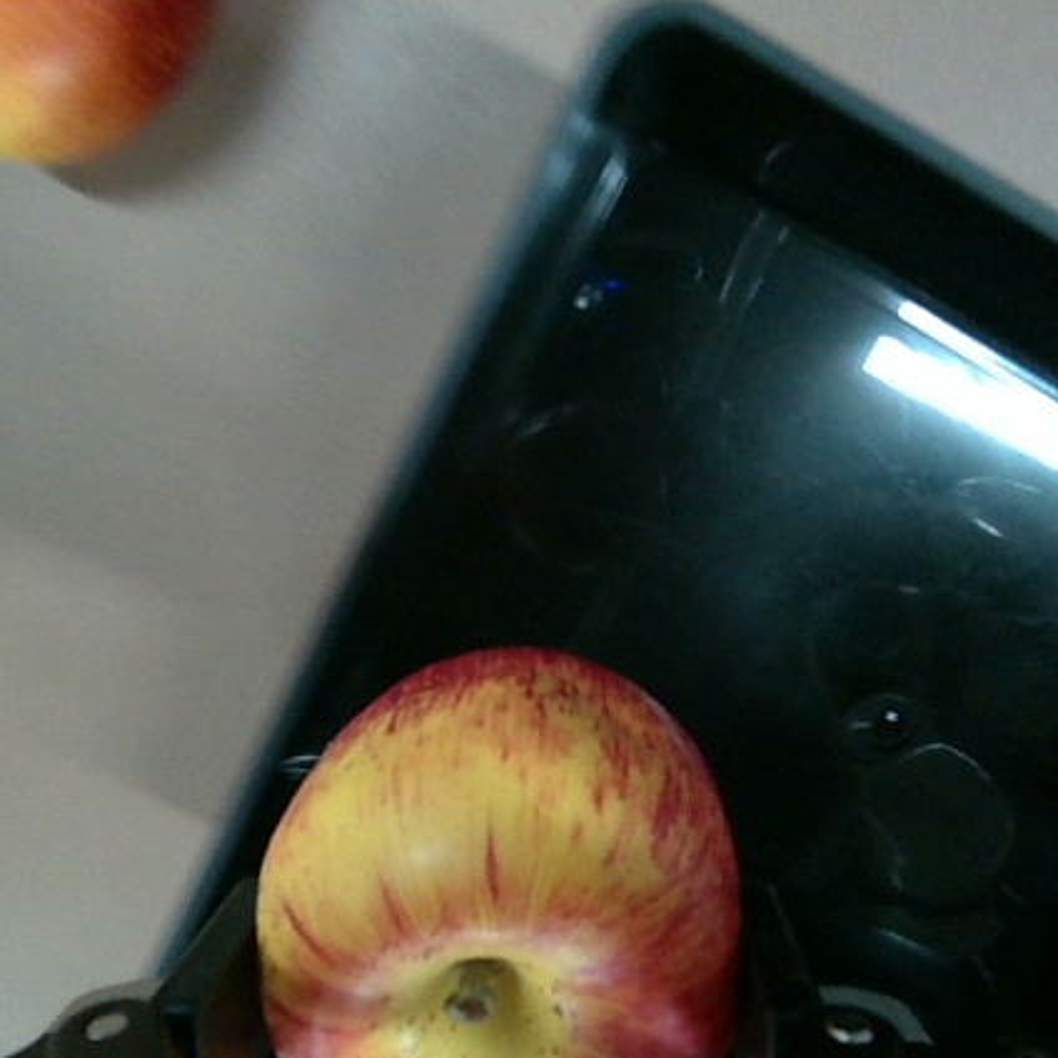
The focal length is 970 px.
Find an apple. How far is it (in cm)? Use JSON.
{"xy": [497, 852], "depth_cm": 11.9}
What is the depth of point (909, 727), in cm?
29.6
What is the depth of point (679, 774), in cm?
13.4
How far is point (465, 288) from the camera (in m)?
0.26
